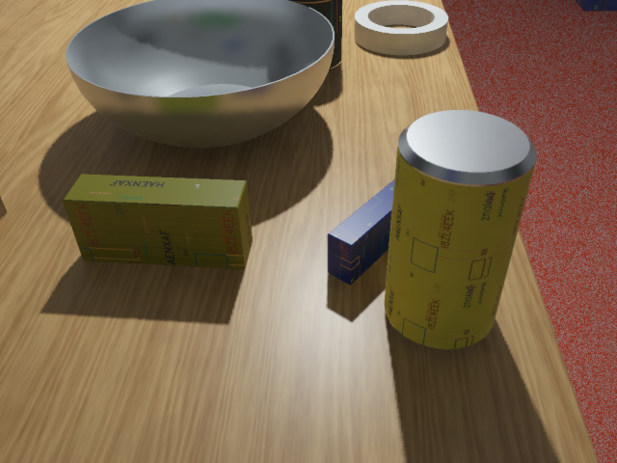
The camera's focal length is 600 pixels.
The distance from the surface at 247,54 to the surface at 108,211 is 28.9 cm.
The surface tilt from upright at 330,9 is 0°.
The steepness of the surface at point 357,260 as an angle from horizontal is 90°.
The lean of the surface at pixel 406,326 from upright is 0°.
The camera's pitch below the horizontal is 40°.
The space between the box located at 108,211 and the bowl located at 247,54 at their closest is 6.2 cm.
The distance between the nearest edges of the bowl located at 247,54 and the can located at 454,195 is 15.3 cm.
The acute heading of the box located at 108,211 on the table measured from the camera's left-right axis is 6°.
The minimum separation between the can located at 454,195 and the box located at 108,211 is 9.5 cm.
